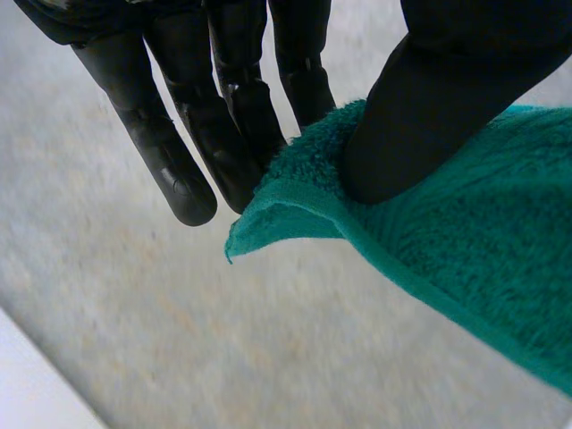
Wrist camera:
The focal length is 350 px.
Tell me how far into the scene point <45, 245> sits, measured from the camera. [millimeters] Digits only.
690
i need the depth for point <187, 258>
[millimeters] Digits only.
660
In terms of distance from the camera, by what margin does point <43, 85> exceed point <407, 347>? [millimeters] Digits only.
173
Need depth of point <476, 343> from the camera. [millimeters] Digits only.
584
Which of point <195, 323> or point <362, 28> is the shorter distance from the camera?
point <195, 323>
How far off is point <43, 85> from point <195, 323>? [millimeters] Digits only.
625
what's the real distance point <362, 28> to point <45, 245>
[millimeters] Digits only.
785
